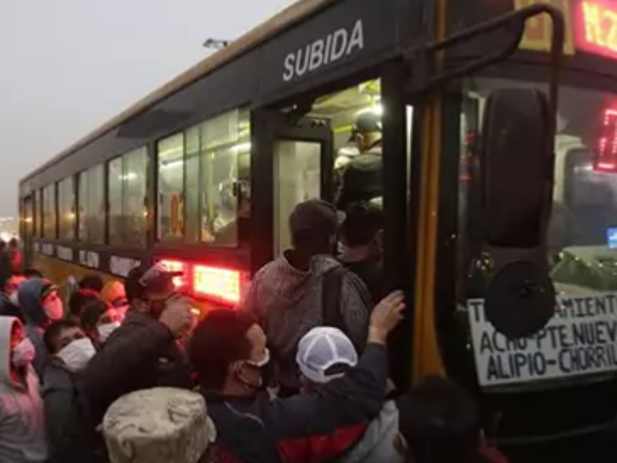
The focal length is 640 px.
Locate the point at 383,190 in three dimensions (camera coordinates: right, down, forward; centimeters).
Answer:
(30, -17, 263)

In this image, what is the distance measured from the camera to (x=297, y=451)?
2081mm

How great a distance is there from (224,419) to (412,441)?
0.65m

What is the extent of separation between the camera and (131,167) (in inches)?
246

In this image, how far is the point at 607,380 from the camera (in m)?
2.68

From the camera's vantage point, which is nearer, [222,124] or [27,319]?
[222,124]

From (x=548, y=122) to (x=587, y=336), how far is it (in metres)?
1.01

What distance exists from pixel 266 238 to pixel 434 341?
151 cm

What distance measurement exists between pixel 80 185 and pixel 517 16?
7.58m

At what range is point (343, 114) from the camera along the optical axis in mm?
4174

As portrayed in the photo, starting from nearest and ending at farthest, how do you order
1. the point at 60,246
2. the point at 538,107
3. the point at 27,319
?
the point at 538,107 → the point at 27,319 → the point at 60,246

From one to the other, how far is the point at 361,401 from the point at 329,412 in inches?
4.9

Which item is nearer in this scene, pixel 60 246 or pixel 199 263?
pixel 199 263

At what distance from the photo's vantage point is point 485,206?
7.13ft

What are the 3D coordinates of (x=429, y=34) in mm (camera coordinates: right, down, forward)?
(464, -761, 2508)

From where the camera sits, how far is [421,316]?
8.21 feet

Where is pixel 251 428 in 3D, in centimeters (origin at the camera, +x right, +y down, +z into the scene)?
(-19, 65, 209)

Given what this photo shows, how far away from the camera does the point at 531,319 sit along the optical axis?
227 centimetres

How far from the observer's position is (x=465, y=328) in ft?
8.19

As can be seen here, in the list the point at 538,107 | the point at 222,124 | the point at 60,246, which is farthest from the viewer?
the point at 60,246

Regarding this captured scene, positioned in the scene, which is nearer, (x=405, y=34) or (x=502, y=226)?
(x=502, y=226)

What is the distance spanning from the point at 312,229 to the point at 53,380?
1542mm

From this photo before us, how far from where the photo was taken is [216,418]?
2130 millimetres
